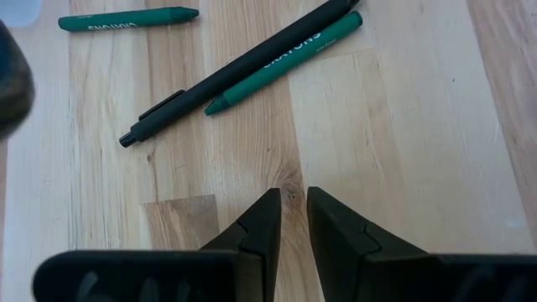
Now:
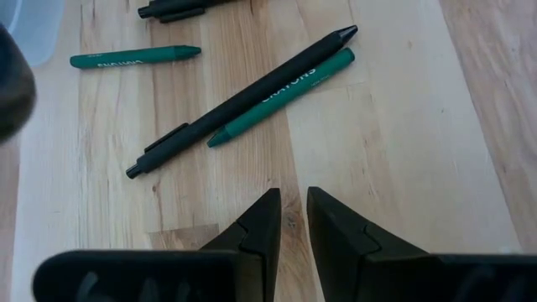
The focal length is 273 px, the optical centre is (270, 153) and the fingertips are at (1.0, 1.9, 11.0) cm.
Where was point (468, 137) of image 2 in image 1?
[479, 108]
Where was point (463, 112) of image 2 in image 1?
[475, 82]
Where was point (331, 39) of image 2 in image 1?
[338, 1]
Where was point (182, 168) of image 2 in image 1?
[178, 136]
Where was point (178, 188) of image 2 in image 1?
[173, 158]
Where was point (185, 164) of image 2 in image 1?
[181, 132]
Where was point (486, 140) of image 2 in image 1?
[497, 111]
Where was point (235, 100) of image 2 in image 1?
[234, 65]
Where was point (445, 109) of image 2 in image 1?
[455, 78]
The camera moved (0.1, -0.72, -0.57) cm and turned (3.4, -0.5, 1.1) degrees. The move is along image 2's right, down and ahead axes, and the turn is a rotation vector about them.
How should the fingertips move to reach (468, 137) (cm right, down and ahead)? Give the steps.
Same point in image 1: (479, 108)
Lens distortion: small
With the camera's turn undone = (479, 108) rotated by (-3.4, 0.5, -1.1) degrees = (480, 120)
Disparity in y = 120 - 137 = -17 px
Pixels from centre = 120 - 153 = -33 px
Depth = (focal length × move down - pixels from centre × move ahead) / disparity = (273 × (-0.72) - (-33) × (-0.57)) / (-17) = (-196.56 - 18.81) / (-17) = -215.37 / (-17) = 12.7 cm
Right of the camera = (x - centre x) × depth / focal length = (468 - 270) × 12.7 / 273 = 9.2 cm
Down from the camera = (y - centre y) × depth / focal length = (137 - 153) × 12.7 / 273 = -0.7 cm
Offset = (right, down, depth) - fingertips = (9.2, -0.7, 12.7) - (1.0, 1.9, 11.0) = (8.2, -2.6, 1.7) cm
Is that point where the fingertips would close? no
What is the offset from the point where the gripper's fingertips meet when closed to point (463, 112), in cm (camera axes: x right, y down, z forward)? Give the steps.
Same point in image 1: (475, 82)
Lens distortion: small
With the camera's turn undone = (475, 82) rotated by (-3.4, 0.5, -1.1) degrees = (475, 95)
Disparity in y = 95 - 112 = -17 px
Pixels from centre = 95 - 153 = -58 px
Depth = (focal length × move down - pixels from centre × move ahead) / disparity = (273 × (-0.72) - (-58) × (-0.57)) / (-17) = (-196.56 - 33.06) / (-17) = -229.62 / (-17) = 13.5 cm
Right of the camera ≈ 9.7 cm
Down from the camera ≈ -2.0 cm
Offset = (right, down, depth) - fingertips = (9.7, -2.0, 13.5) - (1.0, 1.9, 11.0) = (8.7, -3.9, 2.5) cm
Is that point where the fingertips would close? no
